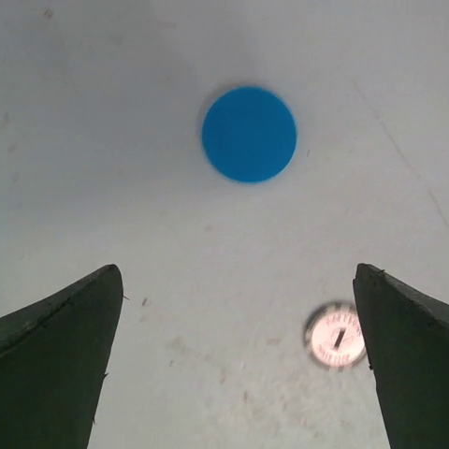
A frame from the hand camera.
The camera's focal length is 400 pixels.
Along where the gripper points, the separation between its tips and the blue disc is 94 millimeters.
